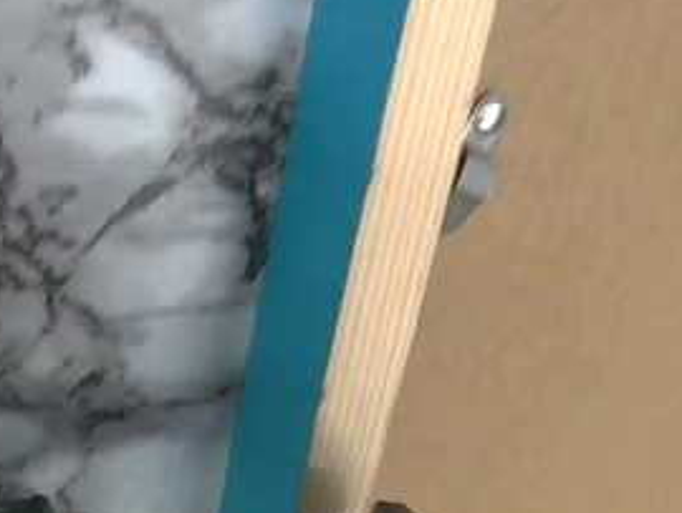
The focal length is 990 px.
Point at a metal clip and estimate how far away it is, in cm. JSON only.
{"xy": [473, 183], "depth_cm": 15.1}
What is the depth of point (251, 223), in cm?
14.8
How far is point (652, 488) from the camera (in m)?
0.222
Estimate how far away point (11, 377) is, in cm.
13.9
